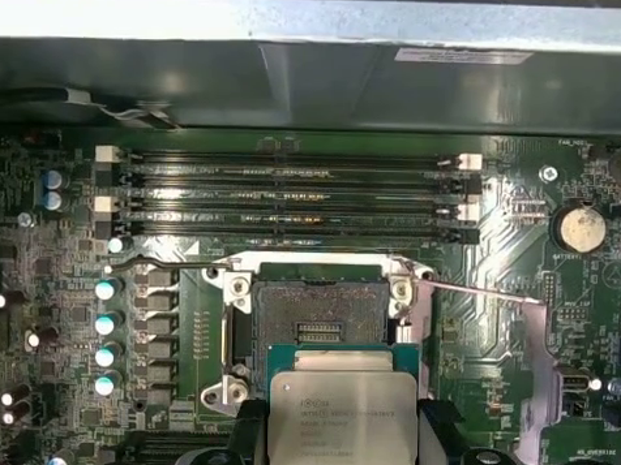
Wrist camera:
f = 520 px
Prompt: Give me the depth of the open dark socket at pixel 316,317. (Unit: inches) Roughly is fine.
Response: Approximately 9 in.

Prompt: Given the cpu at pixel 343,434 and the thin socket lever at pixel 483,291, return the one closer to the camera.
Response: The nearer one is the cpu.

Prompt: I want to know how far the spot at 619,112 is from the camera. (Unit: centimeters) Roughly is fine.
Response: Maybe 18 cm.

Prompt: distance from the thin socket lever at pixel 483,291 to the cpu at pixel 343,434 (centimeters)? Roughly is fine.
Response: 11 cm or so.

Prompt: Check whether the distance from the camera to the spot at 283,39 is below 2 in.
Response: no

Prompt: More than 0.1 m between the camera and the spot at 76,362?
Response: yes

